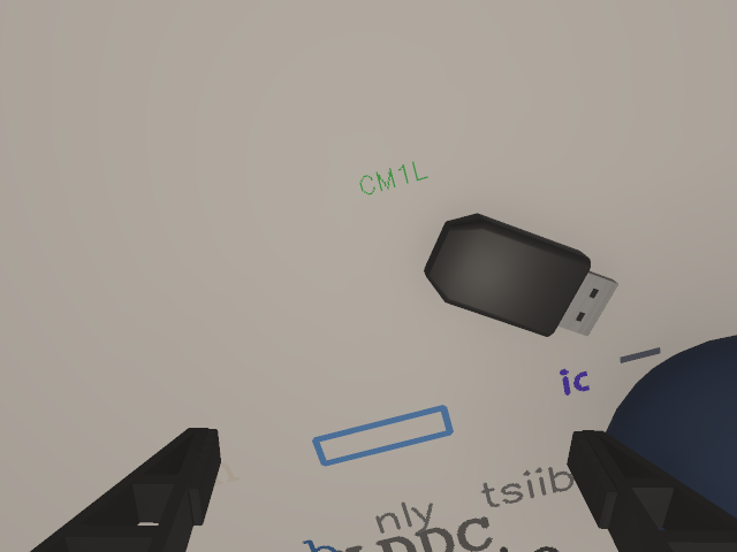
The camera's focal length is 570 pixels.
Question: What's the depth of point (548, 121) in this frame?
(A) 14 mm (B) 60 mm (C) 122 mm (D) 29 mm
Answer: C

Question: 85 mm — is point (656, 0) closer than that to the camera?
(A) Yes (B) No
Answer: B

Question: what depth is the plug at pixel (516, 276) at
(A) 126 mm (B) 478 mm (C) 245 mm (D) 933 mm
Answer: A

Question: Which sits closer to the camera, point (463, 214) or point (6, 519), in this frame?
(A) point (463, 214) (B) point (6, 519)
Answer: A

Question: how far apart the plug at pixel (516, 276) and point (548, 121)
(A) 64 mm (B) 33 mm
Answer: B

